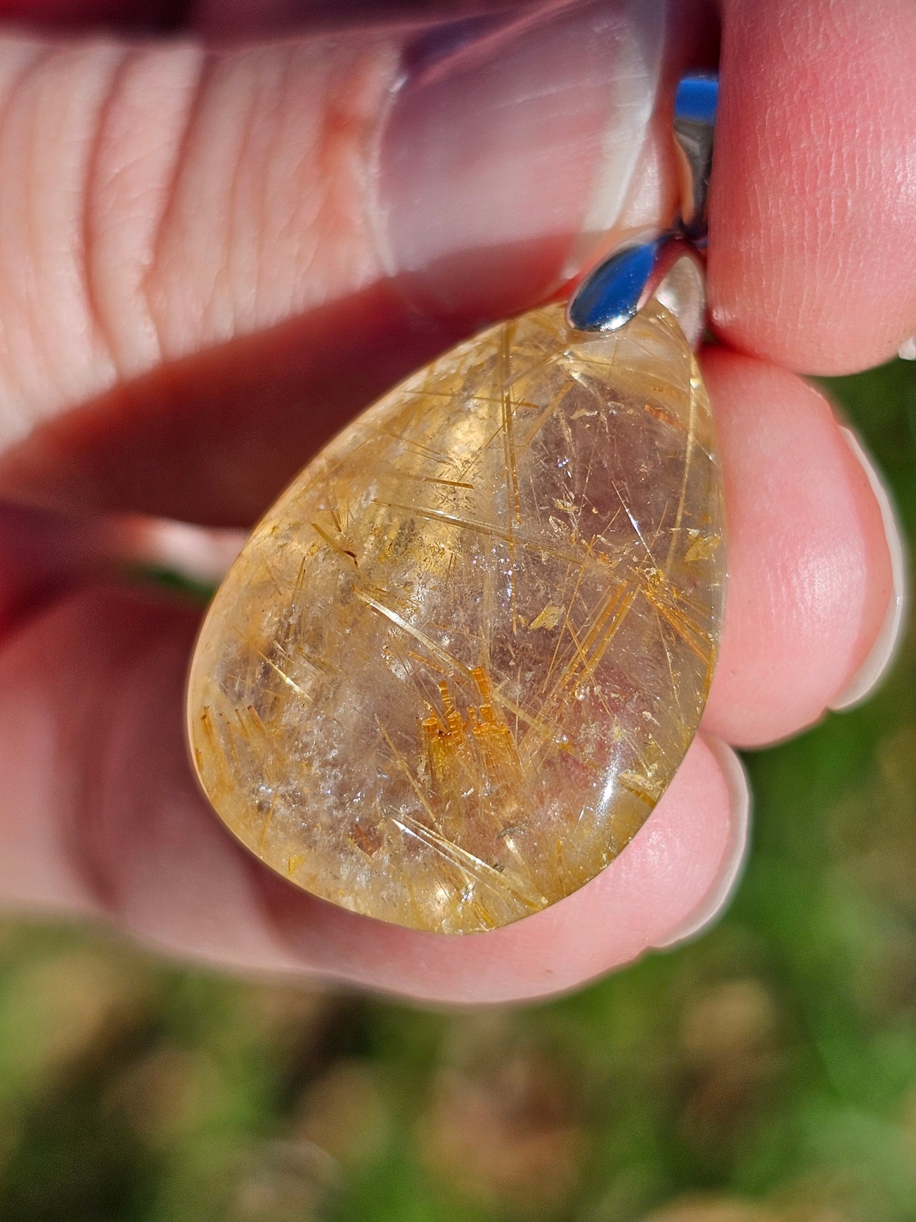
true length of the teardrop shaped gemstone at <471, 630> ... 2.9 centimeters
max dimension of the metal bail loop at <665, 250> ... 1.3 centimeters
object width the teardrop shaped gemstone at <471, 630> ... 2.1 centimeters
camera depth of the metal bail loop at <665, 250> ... 7.8 centimeters
